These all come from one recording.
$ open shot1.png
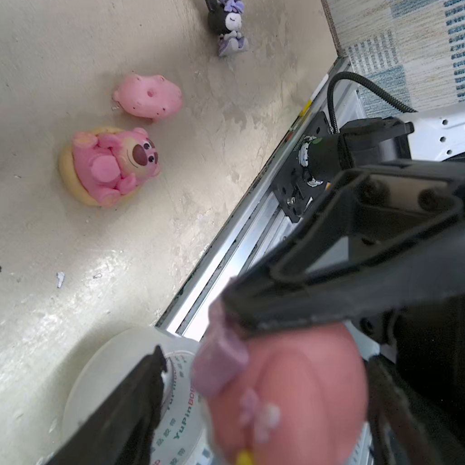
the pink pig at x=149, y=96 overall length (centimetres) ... 5.1
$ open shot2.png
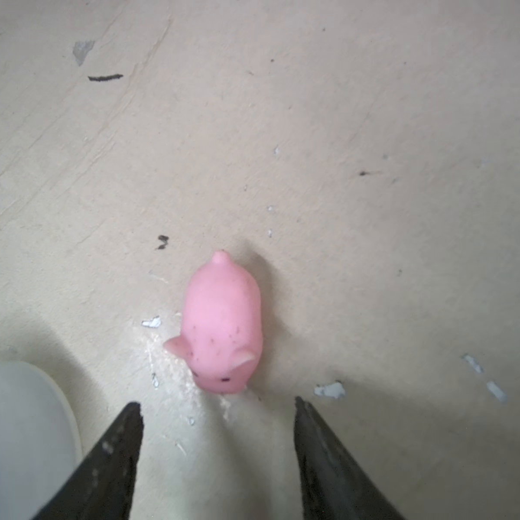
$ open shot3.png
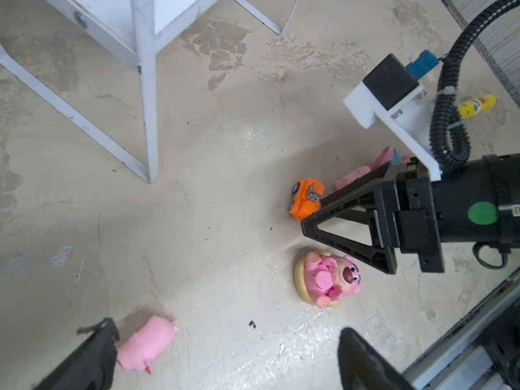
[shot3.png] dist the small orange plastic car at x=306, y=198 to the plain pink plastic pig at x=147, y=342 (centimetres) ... 20.2
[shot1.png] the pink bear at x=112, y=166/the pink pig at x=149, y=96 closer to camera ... pink bear
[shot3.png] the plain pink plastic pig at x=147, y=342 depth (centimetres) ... 20.7
